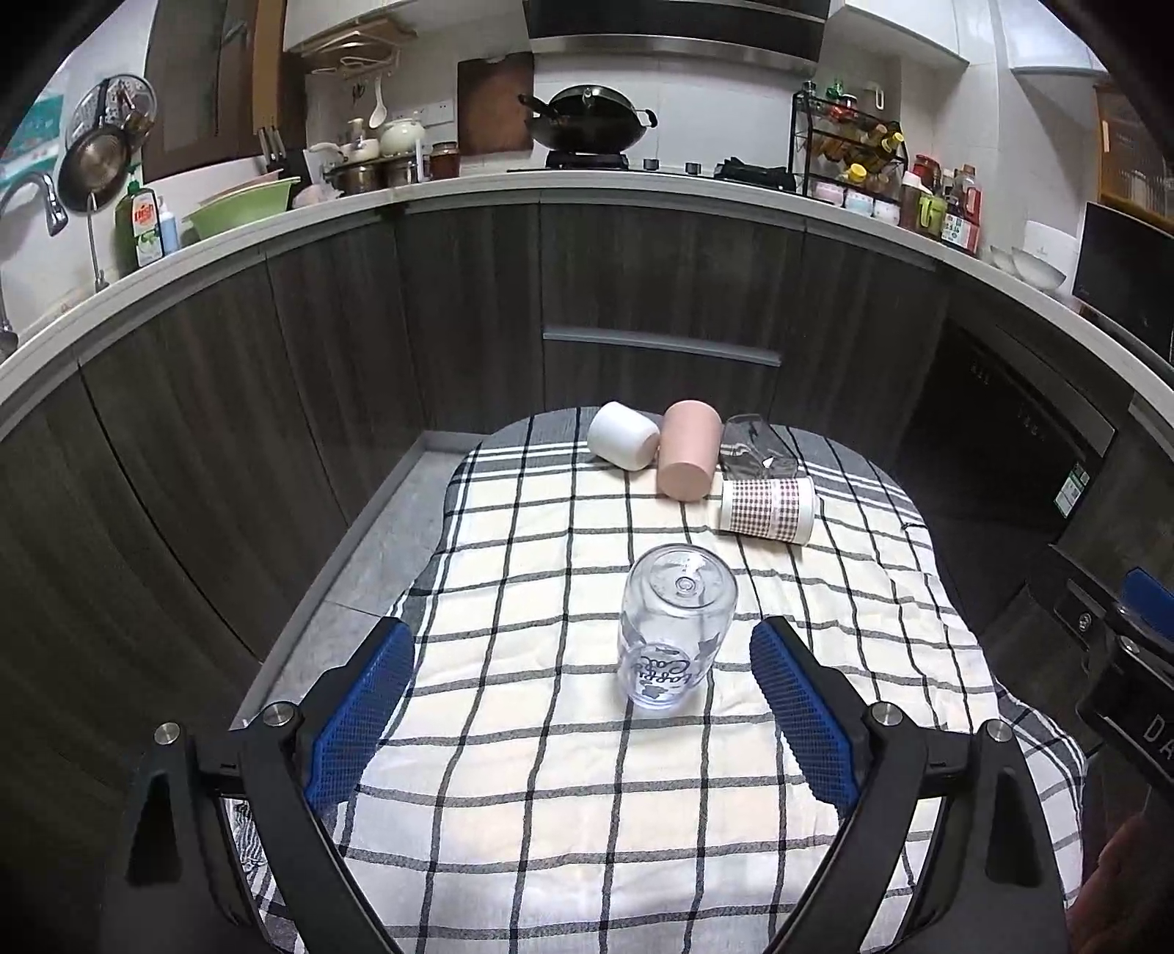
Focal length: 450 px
The pink cup — how wide is it in reality (m)? A rough figure will do. Answer: approx. 0.07 m
Distance between the pink cup at (690, 432) and the plaid cloth at (519, 809) please
Give it in m. A rough figure will do. Answer: approx. 0.40 m
depth from camera for the pink cup
Give it in m. A rough figure will do. Answer: approx. 0.48 m
Looking at this photo, what's the depth of the plaid cloth at (519, 809) (m)? A rough figure will do. Answer: approx. 0.25 m
